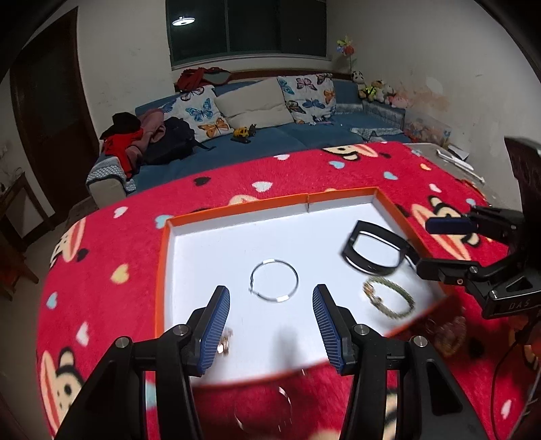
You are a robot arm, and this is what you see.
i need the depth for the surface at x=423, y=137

1.313 m, roughly.

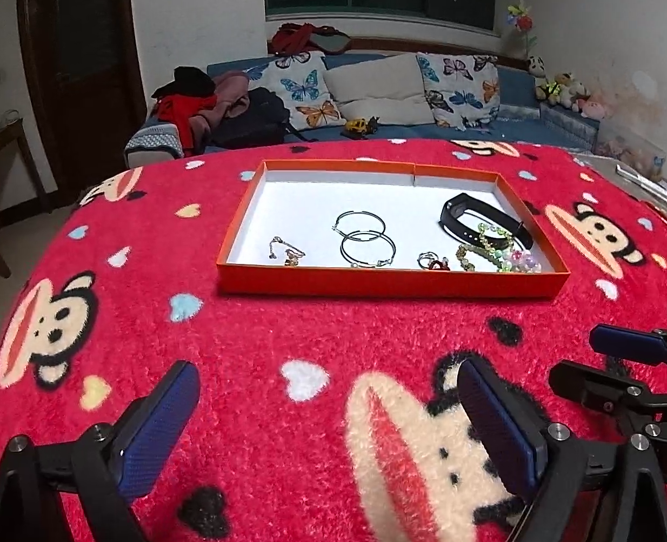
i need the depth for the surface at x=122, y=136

1.805 m, roughly.

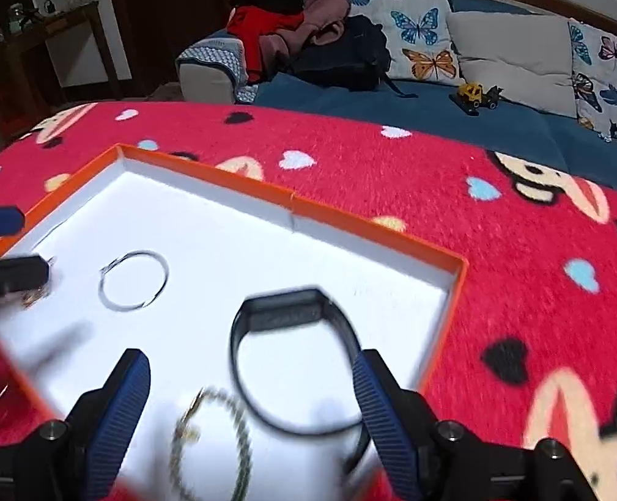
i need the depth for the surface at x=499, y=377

0.183 m, roughly.

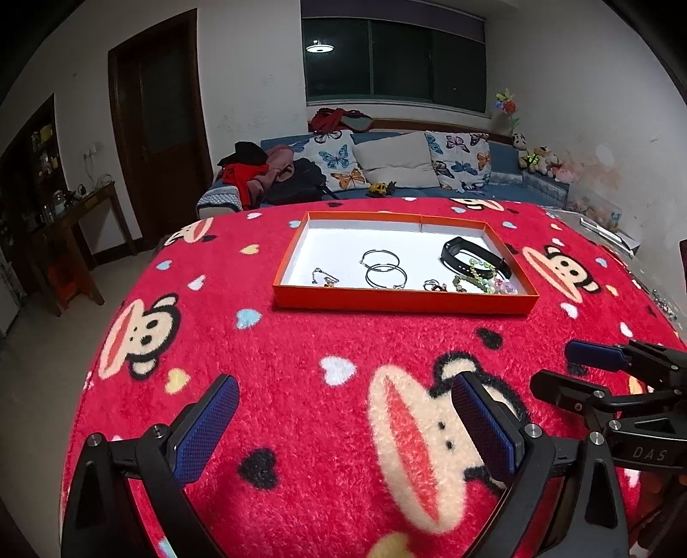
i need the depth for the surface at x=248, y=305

0.292 m, roughly.

